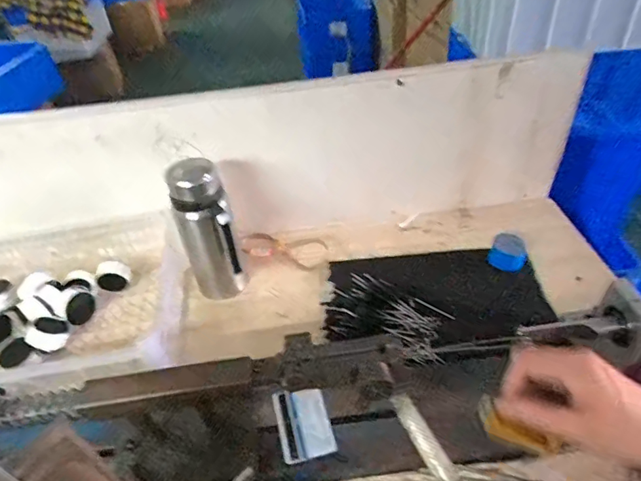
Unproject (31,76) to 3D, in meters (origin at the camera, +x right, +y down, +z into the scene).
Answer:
(-1.331, -0.752, 2.133)

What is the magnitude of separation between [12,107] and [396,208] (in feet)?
6.979

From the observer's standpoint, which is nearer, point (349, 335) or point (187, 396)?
point (187, 396)

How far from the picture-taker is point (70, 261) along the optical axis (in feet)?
2.513

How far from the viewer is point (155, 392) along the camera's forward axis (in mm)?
430

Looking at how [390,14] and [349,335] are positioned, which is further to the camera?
[390,14]

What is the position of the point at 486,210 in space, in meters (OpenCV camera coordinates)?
(0.293, -0.053, 0.817)

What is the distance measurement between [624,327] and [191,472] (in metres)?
0.469

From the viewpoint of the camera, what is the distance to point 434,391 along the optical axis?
514 mm

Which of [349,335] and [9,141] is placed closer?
[349,335]

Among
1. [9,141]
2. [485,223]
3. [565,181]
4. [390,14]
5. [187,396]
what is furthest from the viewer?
[390,14]

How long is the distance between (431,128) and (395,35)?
2.181m

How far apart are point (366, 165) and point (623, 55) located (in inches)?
34.52

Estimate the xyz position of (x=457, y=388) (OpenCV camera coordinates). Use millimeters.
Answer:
(152, 165, 515)

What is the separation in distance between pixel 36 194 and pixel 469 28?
1408 mm

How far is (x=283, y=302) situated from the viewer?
0.712 metres

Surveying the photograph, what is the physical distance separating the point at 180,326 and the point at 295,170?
0.310m

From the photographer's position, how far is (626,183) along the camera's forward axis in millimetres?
1505

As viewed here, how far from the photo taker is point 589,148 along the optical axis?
1.430m

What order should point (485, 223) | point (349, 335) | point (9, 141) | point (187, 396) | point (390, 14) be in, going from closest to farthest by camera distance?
1. point (187, 396)
2. point (349, 335)
3. point (9, 141)
4. point (485, 223)
5. point (390, 14)

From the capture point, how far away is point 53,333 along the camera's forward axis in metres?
0.655

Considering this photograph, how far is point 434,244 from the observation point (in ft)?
2.553

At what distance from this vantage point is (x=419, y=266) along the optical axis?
2.340 ft
